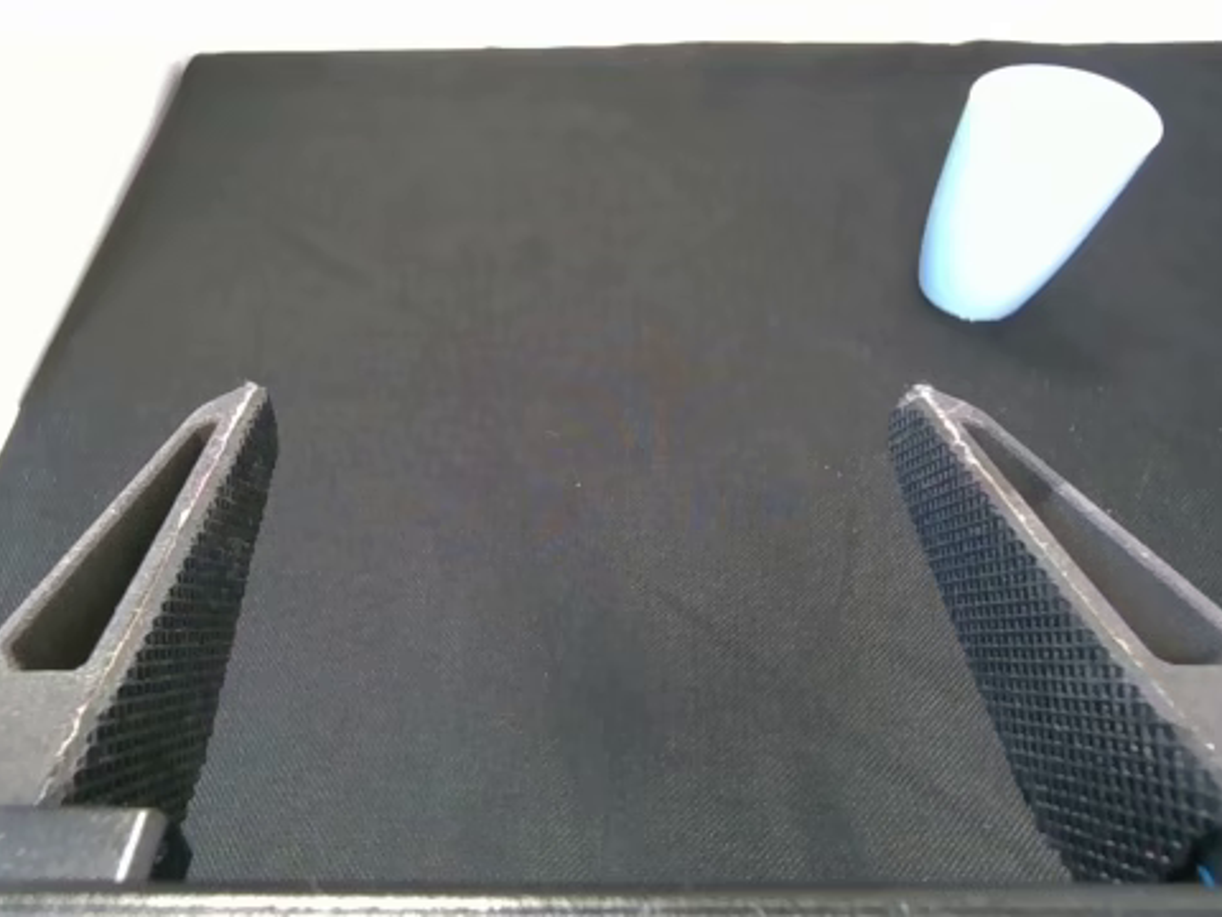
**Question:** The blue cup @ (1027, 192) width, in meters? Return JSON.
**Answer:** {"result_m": 0.074}

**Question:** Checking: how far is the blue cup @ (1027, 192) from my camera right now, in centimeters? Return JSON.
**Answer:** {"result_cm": 35.3}

